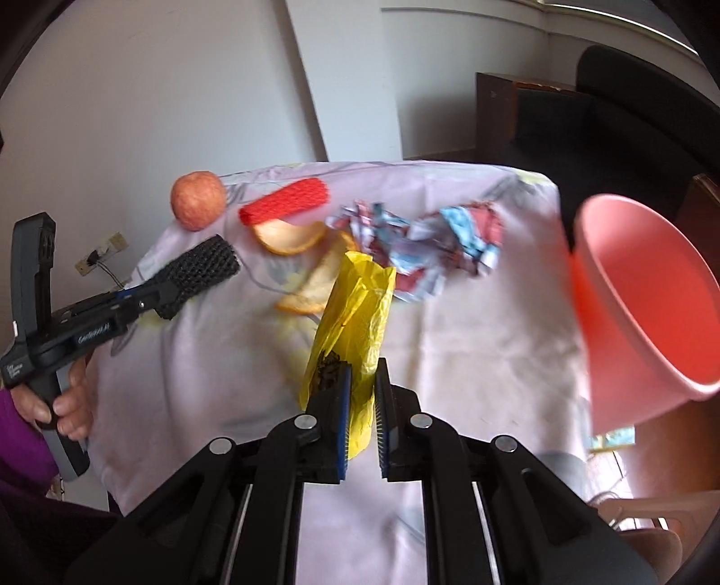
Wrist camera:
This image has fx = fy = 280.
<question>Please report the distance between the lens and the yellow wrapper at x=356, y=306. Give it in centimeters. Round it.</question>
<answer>12</answer>
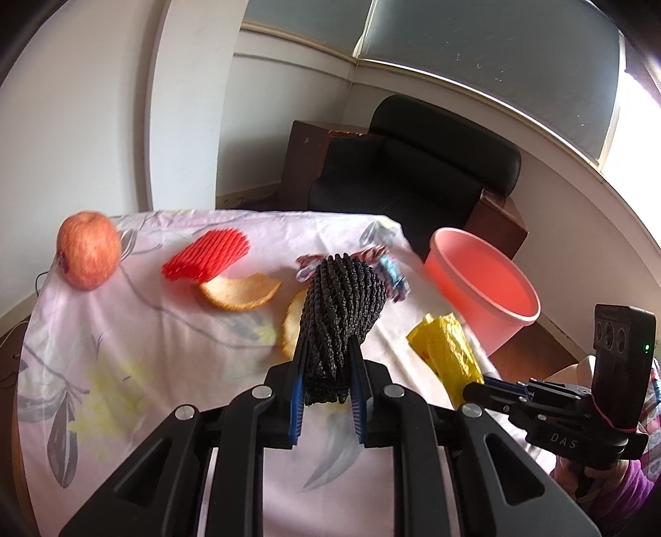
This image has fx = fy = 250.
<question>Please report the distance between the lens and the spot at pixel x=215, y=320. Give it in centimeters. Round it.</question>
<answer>21</answer>
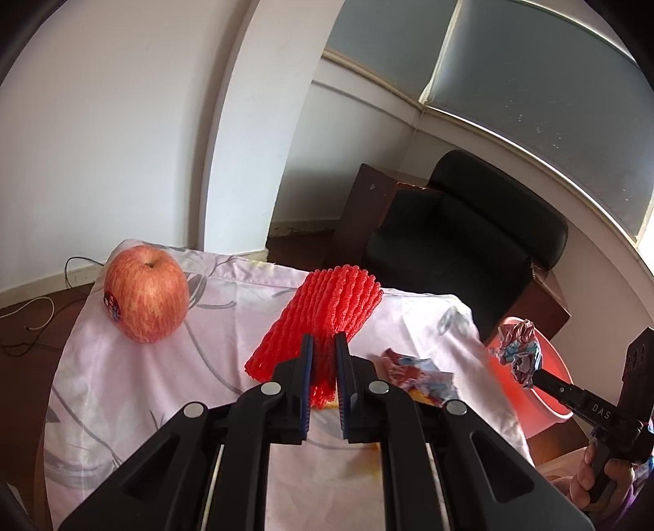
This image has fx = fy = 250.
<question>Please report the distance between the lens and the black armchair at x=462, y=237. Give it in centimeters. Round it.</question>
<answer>106</answer>
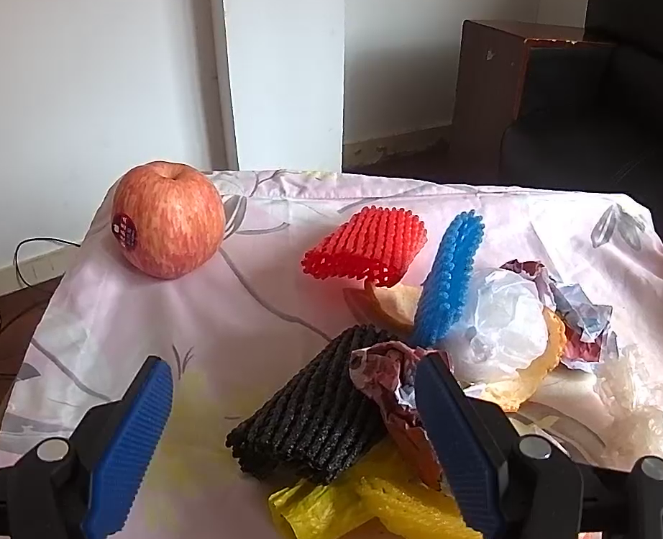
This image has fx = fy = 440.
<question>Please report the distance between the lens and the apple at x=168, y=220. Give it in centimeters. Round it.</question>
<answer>27</answer>
